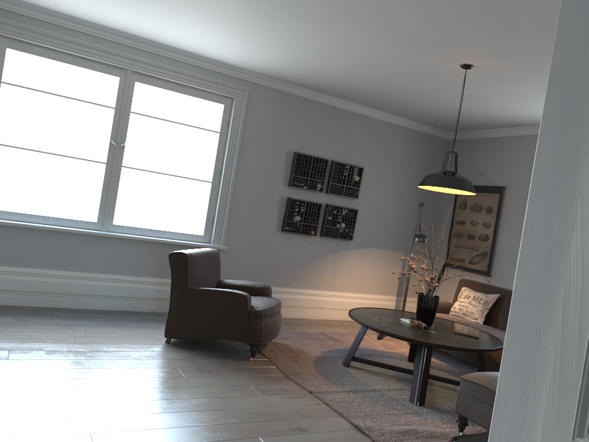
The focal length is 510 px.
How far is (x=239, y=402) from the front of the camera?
3.31m

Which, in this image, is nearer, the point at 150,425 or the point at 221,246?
the point at 150,425

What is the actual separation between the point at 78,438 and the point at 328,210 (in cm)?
426

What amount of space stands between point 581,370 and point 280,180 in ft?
16.4

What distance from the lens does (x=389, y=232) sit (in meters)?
6.89

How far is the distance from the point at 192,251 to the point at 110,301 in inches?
51.7

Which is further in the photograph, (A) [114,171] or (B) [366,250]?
(B) [366,250]

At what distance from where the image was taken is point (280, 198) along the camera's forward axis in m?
6.04

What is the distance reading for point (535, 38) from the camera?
3569mm

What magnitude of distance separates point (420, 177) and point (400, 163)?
40 cm

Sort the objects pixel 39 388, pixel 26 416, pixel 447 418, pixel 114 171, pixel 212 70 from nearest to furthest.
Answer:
1. pixel 26 416
2. pixel 39 388
3. pixel 447 418
4. pixel 114 171
5. pixel 212 70

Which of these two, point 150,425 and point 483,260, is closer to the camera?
point 150,425

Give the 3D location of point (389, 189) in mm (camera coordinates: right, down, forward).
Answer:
(1266, -375, 6822)

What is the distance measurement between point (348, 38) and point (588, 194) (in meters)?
3.26

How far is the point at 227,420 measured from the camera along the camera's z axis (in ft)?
9.82

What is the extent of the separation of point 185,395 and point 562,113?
2775 mm

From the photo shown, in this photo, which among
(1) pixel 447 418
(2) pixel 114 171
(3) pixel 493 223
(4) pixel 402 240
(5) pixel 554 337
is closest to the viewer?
(5) pixel 554 337

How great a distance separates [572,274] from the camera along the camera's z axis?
1.23 meters

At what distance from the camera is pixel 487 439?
2.01 metres

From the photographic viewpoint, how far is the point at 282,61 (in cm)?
507

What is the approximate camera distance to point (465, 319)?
5.45 m

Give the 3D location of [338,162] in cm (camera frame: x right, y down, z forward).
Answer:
(54, -69, 630)

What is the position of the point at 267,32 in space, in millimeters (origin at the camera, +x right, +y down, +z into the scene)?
(-226, -1565, 4313)
